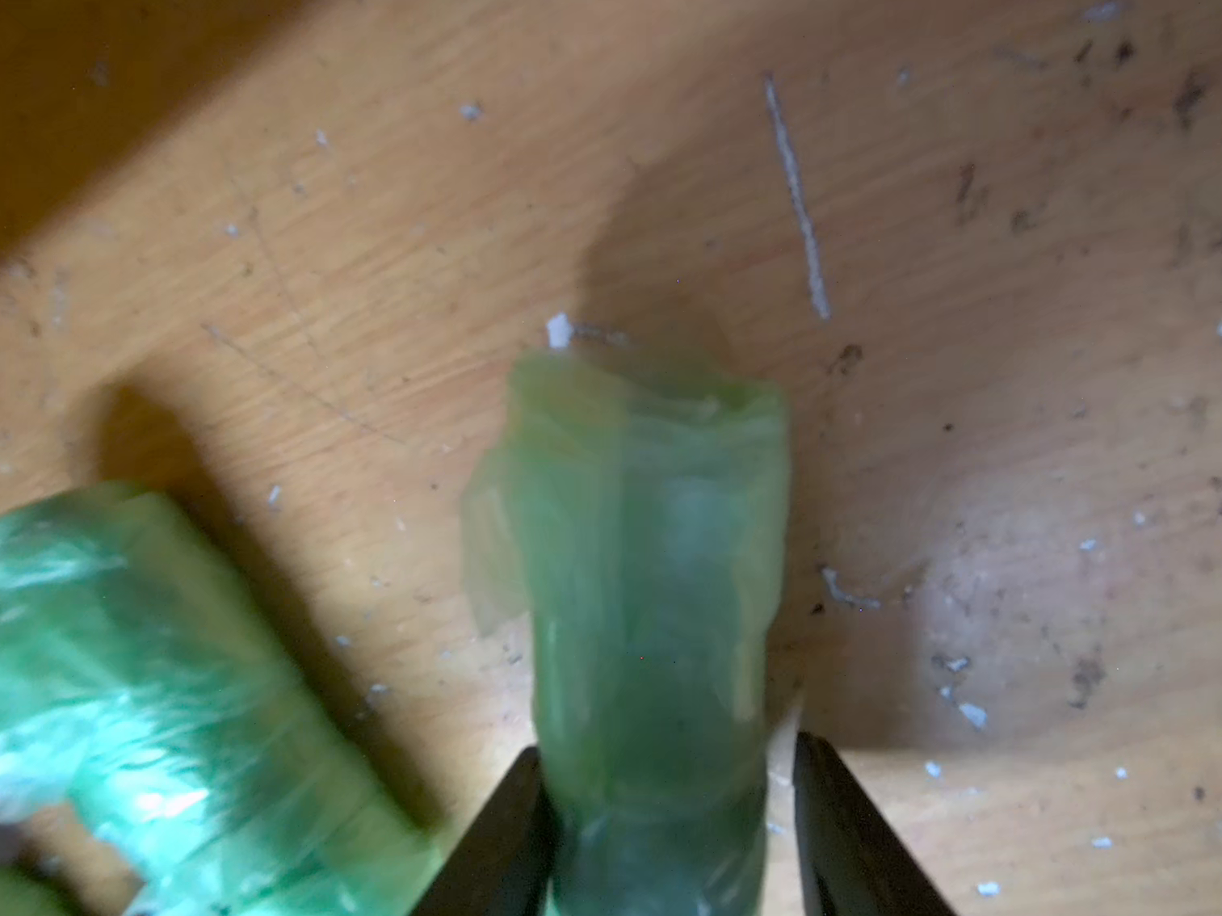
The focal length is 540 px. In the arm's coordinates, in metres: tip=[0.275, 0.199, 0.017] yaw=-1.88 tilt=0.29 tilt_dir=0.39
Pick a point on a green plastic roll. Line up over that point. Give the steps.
Green plastic roll: pixel (89, 672)
Spot straight below the gripper: (677, 725)
Error right in the image ≈ -0.091 m
Error up in the image ≈ 0.020 m
Image right, in the arm's axes = (cos(yaw), sin(yaw)) = (cos(-1.88), sin(-1.88)) = (-0.304, -0.953)
Image up, in the arm's axes = (-sin(yaw), cos(yaw)) = (0.953, -0.304)
Move = error right × image right + error up × image up = -0.091 × (-0.304, -0.953) + 0.020 × (0.953, -0.304) = (0.047, 0.081) m
Goal = tip + move = (0.275, 0.199) + (0.047, 0.081) = (0.322, 0.280) m
Distance to move = √(0.047² + 0.081²) = 0.094 m
Lined up already (within 0.02 m)? 0.094 ≥ 0.02, so no
